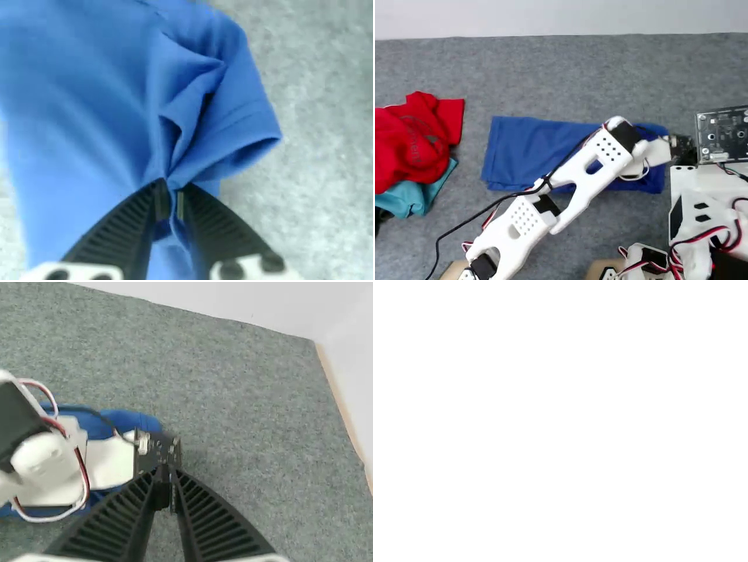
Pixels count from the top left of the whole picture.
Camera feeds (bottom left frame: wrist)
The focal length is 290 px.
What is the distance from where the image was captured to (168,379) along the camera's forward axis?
0.468 metres

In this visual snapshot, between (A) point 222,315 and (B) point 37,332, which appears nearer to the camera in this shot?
(B) point 37,332

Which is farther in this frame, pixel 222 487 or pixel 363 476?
pixel 363 476

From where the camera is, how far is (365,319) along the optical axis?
570mm

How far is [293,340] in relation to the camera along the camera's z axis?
2.077 feet

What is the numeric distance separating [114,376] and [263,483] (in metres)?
0.275

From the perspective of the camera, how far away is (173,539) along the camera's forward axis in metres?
0.346

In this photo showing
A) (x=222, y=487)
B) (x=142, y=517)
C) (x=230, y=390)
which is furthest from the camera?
(x=230, y=390)

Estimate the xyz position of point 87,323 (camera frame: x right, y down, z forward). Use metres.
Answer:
(-0.161, -0.159, 0.469)

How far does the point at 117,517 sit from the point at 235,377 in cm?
45.5

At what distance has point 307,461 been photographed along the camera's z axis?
48.1 centimetres

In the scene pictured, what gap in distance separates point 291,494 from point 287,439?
3.72 inches

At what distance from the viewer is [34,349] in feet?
1.360

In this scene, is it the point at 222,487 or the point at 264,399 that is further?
the point at 264,399

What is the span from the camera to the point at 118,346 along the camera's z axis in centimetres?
46.7

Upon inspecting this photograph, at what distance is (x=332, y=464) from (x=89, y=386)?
0.413 metres

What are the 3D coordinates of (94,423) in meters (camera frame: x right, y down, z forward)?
(-0.118, 0.002, 0.366)

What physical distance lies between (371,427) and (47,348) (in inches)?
22.43

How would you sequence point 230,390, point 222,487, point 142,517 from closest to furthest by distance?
point 142,517 < point 222,487 < point 230,390

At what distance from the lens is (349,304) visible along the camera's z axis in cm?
58.2

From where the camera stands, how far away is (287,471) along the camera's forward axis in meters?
0.457

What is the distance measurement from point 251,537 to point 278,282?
55.2 centimetres

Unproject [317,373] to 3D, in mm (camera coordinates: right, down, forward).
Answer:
(268, -98, 603)
